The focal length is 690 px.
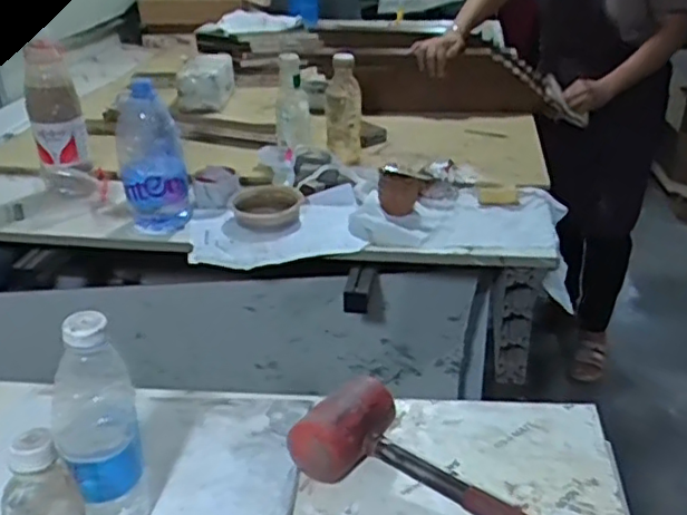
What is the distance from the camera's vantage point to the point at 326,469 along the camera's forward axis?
636mm

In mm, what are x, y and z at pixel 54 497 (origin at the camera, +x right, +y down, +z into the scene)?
(-206, 171, 501)

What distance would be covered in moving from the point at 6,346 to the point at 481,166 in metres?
0.930

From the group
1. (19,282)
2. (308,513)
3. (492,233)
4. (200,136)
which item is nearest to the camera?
(308,513)

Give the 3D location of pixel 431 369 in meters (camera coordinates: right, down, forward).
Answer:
(0.184, 0.235, 1.442)

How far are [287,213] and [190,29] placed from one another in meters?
1.280

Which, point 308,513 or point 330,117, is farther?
point 330,117

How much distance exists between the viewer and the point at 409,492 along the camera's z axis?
64.5 centimetres

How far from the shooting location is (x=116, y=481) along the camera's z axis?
57.4 cm

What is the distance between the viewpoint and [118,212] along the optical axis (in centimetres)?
122.9

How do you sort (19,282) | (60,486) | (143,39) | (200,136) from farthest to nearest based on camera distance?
(143,39), (200,136), (19,282), (60,486)

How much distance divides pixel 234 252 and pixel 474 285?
46.2 centimetres

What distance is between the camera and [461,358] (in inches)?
55.96

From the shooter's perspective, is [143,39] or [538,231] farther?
[143,39]

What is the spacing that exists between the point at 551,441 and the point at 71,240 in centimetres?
83.2

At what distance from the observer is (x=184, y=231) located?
1137mm

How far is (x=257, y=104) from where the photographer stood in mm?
1725

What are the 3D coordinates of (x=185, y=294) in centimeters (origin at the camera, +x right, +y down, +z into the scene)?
(-29.2, 6.9, 129.6)

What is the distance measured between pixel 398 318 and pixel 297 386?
261 millimetres

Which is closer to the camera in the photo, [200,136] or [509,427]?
[509,427]

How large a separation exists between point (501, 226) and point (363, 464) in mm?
544

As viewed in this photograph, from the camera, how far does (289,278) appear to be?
125.2 cm

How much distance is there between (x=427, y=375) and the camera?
4.751 feet
